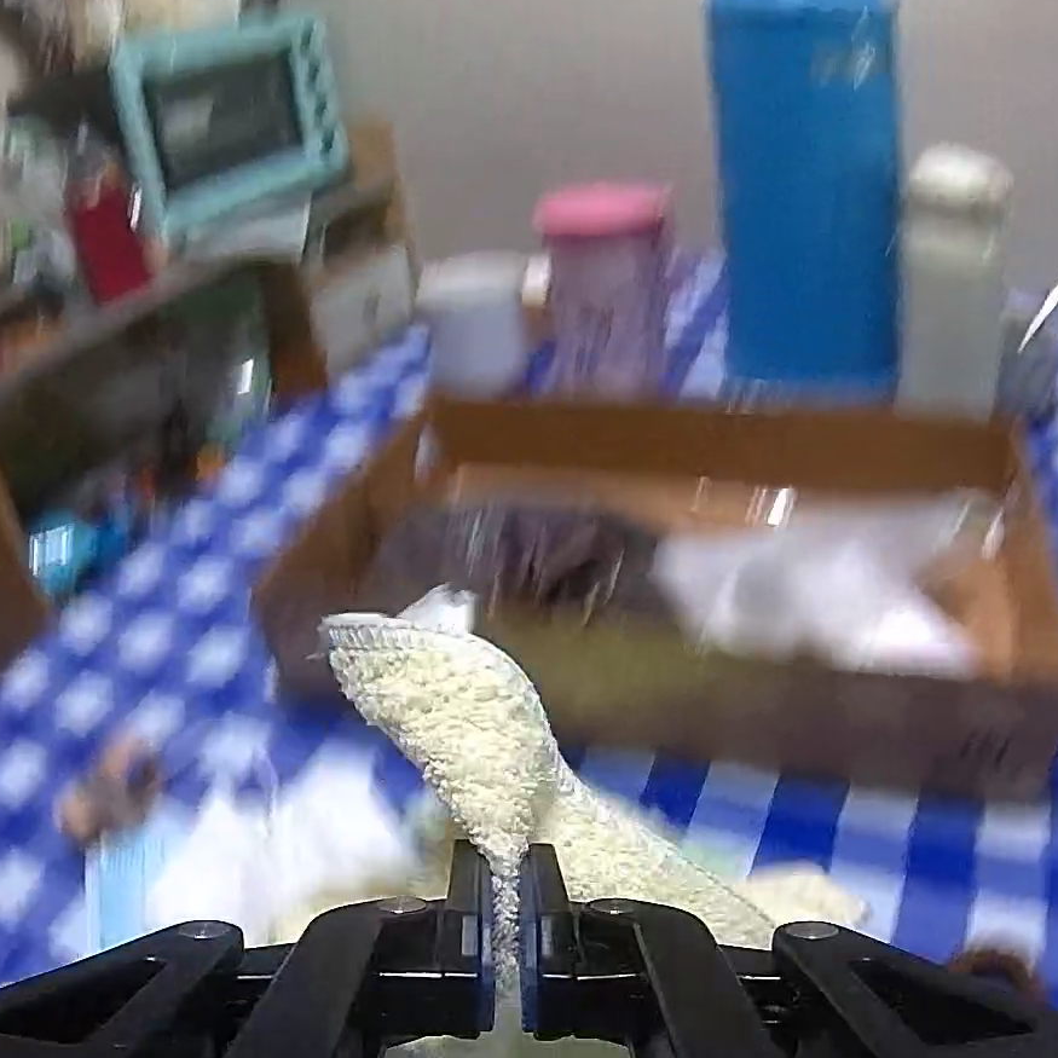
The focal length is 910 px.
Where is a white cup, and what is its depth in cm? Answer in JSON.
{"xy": [473, 294], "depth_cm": 62.5}
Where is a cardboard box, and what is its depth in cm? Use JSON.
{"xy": [620, 681], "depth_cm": 33.7}
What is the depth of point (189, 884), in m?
0.314
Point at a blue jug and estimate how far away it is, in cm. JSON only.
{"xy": [795, 16], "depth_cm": 40.8}
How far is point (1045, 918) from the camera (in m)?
0.268
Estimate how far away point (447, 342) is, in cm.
65.3
